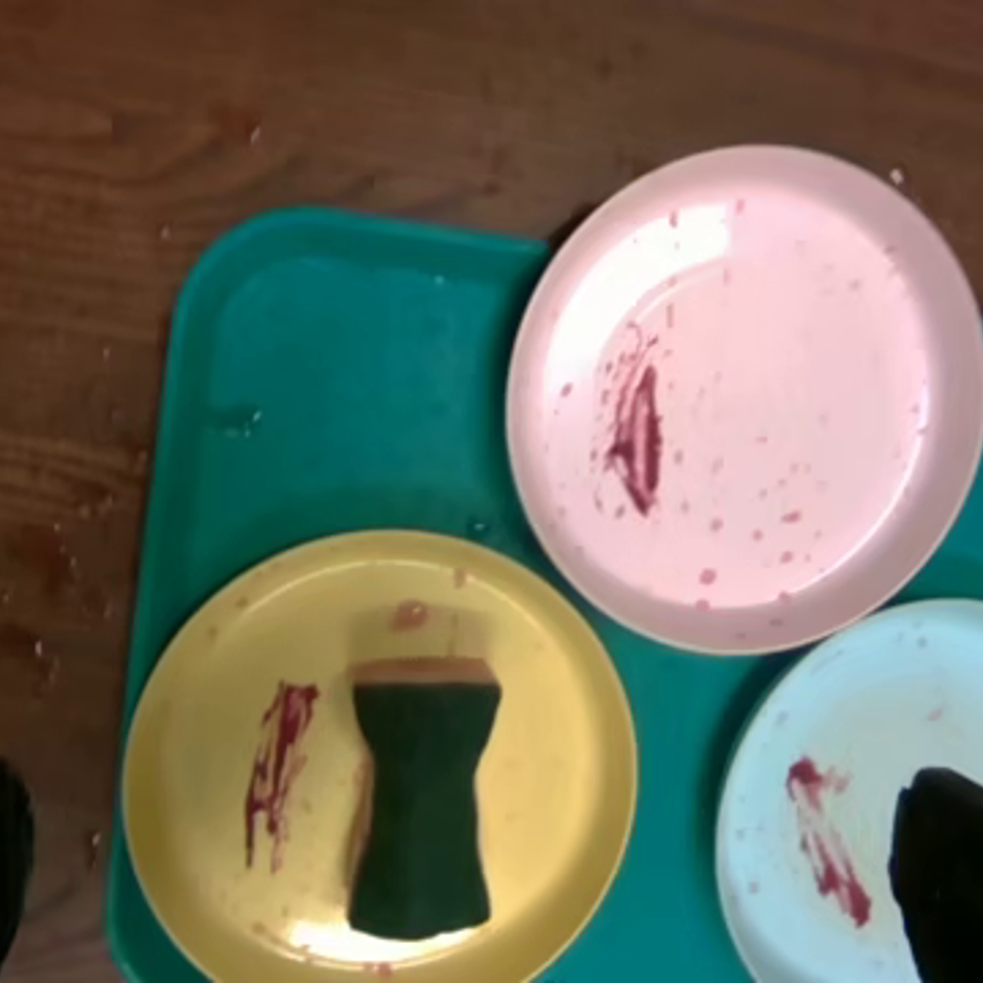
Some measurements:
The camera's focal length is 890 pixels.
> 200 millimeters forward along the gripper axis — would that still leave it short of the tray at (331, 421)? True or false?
True
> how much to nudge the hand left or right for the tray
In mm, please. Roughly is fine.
Close to 50 millimeters left.
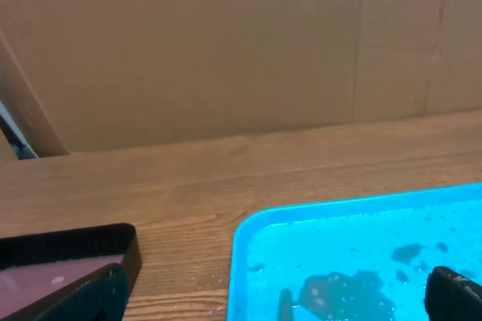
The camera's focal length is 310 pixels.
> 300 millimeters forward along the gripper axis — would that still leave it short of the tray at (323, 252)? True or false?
False
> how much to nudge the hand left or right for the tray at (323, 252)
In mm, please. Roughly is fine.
Close to 49 millimeters right.
